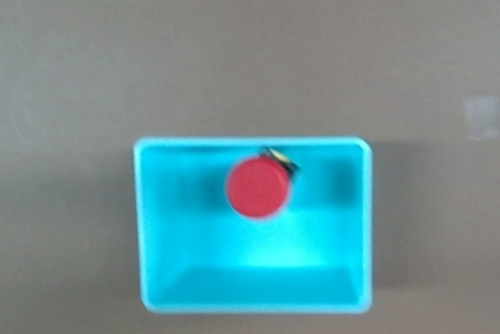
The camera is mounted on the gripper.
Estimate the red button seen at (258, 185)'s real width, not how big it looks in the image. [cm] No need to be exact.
4
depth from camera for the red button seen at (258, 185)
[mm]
332
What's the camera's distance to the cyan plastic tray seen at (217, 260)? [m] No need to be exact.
0.41
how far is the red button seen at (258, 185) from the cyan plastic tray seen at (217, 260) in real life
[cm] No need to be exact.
11
